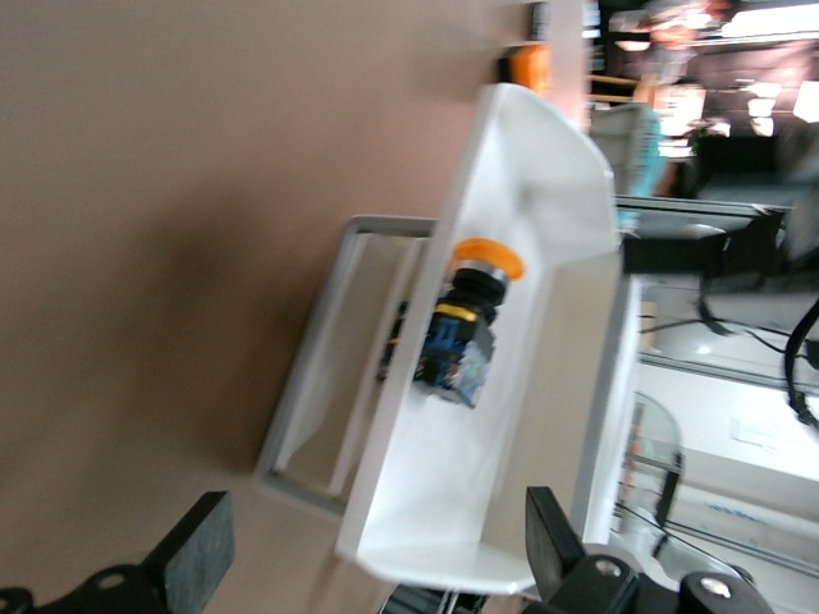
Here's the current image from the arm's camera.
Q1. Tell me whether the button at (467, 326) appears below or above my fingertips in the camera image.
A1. above

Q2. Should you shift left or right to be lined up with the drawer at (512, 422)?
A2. right

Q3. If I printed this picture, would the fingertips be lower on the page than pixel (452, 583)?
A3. no

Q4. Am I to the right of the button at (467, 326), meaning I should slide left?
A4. no

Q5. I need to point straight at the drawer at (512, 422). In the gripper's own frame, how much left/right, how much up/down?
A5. 4 in right / 2 in down

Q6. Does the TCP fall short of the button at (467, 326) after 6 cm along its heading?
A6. yes

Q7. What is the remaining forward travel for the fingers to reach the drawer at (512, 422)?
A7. 9 in

